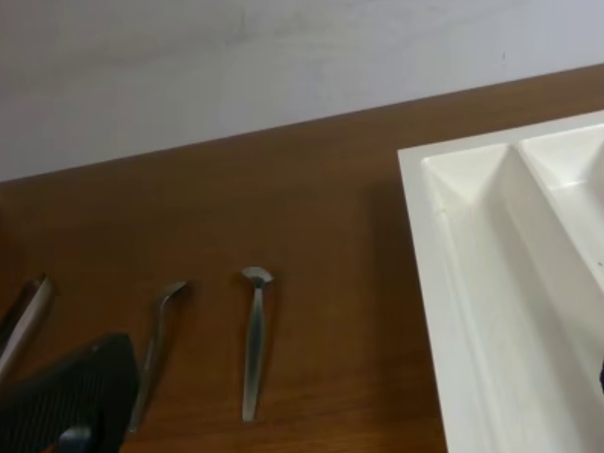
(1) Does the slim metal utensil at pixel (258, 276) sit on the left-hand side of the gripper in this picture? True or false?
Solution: True.
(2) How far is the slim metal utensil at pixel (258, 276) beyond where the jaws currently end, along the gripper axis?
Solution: 24.6 cm ahead.
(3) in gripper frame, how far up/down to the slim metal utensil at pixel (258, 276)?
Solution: Move 16.7 cm down.
